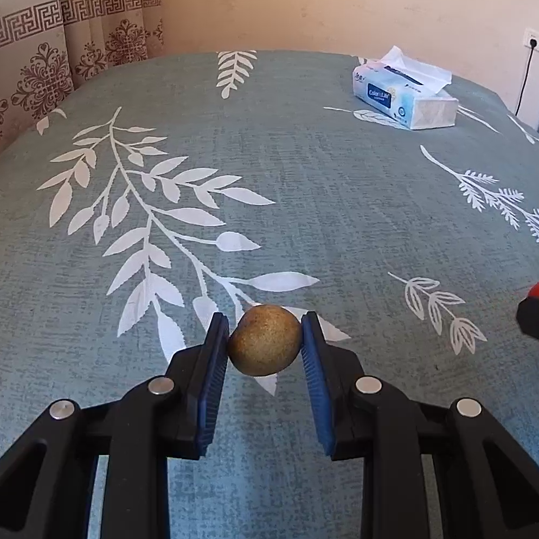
how wide would u say the brown kiwi-like fruit at (263, 345) is
I need it in cm. Number only.
2.3
Give me the depth of the tissue box at (390, 90). I need it in cm. Number only.
36.1
How far is the brown kiwi-like fruit at (263, 345) from me, looking through this camera in cm? Number only.
10.9
